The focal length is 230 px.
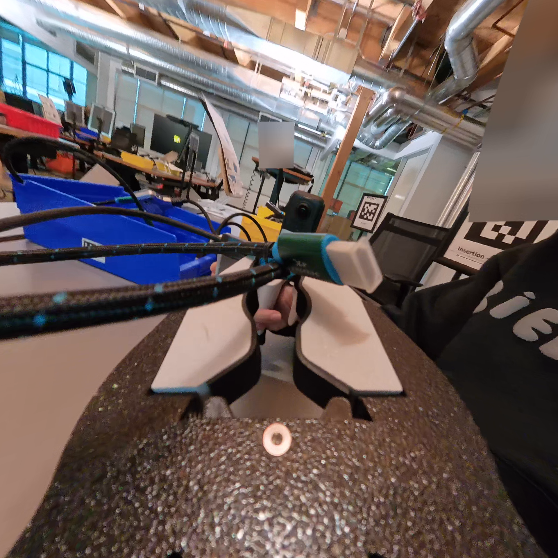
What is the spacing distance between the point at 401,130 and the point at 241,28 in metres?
2.725

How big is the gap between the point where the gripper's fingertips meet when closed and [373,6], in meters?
4.512

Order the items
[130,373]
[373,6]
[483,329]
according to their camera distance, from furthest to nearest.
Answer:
[373,6], [483,329], [130,373]

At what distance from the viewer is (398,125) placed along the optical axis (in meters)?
3.830

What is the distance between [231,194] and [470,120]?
3.551 meters

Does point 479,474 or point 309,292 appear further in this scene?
point 309,292

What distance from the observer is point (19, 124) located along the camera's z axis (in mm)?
1521

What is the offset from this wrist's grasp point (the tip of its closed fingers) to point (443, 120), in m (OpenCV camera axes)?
(2.115, -2.036, 2.874)

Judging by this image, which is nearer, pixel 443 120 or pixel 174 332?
pixel 174 332

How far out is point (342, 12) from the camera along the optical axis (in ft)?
9.559

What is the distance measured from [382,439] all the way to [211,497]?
0.114 feet

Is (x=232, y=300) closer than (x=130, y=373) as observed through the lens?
No

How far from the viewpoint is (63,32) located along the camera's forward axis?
4.875m

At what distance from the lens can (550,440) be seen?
20.3cm

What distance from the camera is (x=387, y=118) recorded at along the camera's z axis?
11.188 feet

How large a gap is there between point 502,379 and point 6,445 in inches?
16.88

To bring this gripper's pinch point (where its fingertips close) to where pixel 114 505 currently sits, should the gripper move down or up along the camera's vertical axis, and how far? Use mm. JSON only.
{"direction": "down", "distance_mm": 50}

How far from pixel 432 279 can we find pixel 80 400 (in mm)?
4064

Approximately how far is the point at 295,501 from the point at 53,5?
24.823 feet

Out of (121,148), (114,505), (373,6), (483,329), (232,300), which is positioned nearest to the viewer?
(114,505)

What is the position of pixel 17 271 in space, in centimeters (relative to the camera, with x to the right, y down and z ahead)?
(-34.8, -1.0, 31.1)

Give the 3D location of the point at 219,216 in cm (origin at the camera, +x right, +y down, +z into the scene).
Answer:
(-33.3, -35.1, 130.5)

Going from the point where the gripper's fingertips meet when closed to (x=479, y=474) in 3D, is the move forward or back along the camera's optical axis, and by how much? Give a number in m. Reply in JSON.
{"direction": "back", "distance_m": 0.096}

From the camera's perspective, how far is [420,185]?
369.8cm

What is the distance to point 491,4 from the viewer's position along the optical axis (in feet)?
5.607

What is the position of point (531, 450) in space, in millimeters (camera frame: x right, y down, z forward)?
(222, 151, 206)

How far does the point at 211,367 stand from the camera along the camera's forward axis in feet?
0.222
